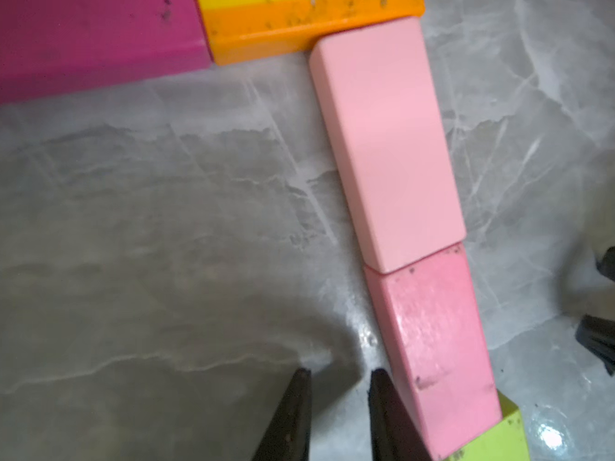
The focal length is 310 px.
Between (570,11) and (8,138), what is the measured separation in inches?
6.99

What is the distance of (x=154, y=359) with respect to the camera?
0.092 metres

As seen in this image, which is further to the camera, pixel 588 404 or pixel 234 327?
pixel 588 404

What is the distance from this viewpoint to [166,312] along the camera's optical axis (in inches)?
3.58

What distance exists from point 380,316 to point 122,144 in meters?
0.084

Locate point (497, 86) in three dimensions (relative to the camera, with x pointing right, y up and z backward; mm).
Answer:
(67, 47, -100)

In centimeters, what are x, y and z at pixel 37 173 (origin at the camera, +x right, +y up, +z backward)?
(-6.4, 1.3, -8.1)

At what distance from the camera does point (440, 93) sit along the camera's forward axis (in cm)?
9.7

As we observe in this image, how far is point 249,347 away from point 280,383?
15 millimetres

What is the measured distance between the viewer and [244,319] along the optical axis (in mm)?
95

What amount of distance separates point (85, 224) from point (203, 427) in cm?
6.2

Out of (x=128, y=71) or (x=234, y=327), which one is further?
(x=234, y=327)

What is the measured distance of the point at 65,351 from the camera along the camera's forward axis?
88 millimetres

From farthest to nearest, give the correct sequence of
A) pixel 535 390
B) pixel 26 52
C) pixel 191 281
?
1. pixel 535 390
2. pixel 191 281
3. pixel 26 52

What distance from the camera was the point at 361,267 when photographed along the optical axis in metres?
0.100

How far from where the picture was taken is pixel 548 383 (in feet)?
0.398

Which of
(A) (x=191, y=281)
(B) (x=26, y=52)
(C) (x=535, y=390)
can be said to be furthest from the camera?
(C) (x=535, y=390)

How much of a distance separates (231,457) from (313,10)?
0.119 meters

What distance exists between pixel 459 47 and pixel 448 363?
0.096 metres

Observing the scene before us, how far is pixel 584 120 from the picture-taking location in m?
0.109

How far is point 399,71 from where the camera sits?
0.257ft

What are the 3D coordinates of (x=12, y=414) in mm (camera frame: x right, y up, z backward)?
(-72, -42, -88)
